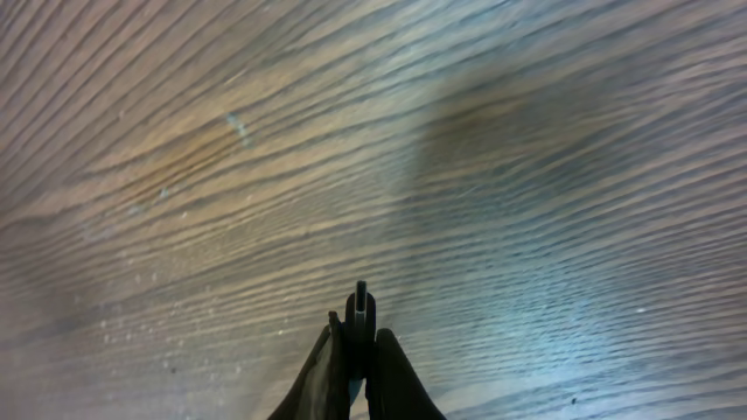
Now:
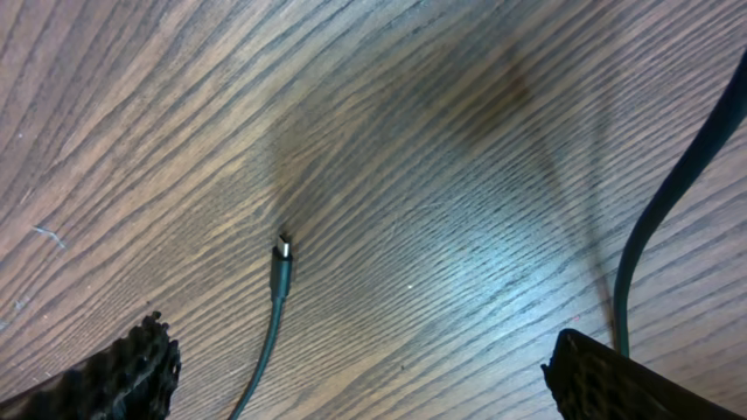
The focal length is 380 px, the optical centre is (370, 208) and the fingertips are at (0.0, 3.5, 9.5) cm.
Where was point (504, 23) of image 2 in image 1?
out of view
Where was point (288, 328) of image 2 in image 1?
[460, 313]
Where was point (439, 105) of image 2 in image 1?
out of view
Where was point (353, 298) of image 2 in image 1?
[560, 301]
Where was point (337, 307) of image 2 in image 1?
[534, 307]
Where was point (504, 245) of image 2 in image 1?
out of view
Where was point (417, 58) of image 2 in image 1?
out of view
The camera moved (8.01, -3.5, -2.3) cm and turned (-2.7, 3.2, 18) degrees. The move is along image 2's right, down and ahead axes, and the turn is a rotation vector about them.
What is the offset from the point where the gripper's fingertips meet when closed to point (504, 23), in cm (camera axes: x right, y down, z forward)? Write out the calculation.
Match in image 1: out of view, so can't triangulate
Depth by eye ≈ 12.2 cm
Right of the camera = (x - centre x) × depth / focal length = (504 - 370) × 12.2 / 380 = 4.3 cm
Down from the camera = (y - centre y) × depth / focal length = (23 - 208) × 12.2 / 380 = -5.9 cm
Offset = (right, down, depth) - fingertips = (4.3, -5.9, 12.2) - (0.0, 3.5, 9.5) = (4.3, -9.4, 2.7) cm
Is that point where the fingertips would close? no
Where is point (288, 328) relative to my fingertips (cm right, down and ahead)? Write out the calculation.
Match in image 1: (460, 313)
Lens distortion: small
With the camera's turn undone = (460, 313) rotated by (2.7, -3.2, -18) degrees = (462, 264)
Parallax in x = 462 - 288 = 174 px
Pixels from centre = 462 - 370 = 92 px
Depth = (focal length × move right - pixels from centre × move ahead) / parallax = (380 × 8.01 - 92 × (-2.3)) / 174 = (3043.8 - (-211.6)) / 174 = 3255.4 / 174 = 18.7 cm
Right of the camera = (x - centre x) × depth / focal length = (288 - 370) × 18.7 / 380 = -4.0 cm
Down from the camera = (y - centre y) × depth / focal length = (328 - 208) × 18.7 / 380 = 5.9 cm
Offset = (right, down, depth) - fingertips = (-4.0, 5.9, 18.7) - (0.0, 3.5, 9.5) = (-4.0, 2.4, 9.2) cm
Is that point where the fingertips would close? no
